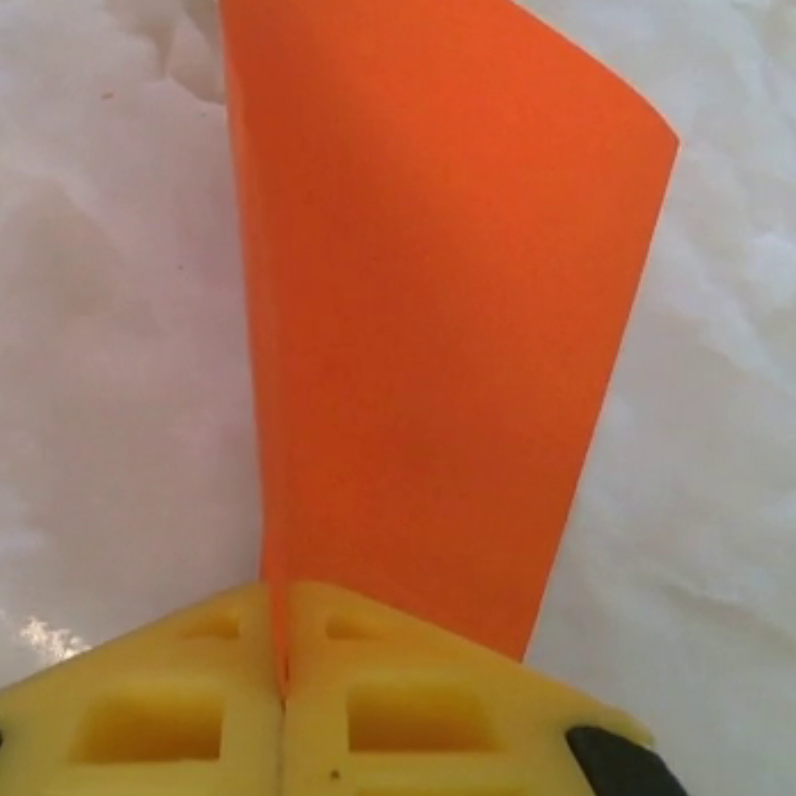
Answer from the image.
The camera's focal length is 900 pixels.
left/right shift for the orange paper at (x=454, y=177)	right: 3 cm
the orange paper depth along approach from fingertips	8 cm
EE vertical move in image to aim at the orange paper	up
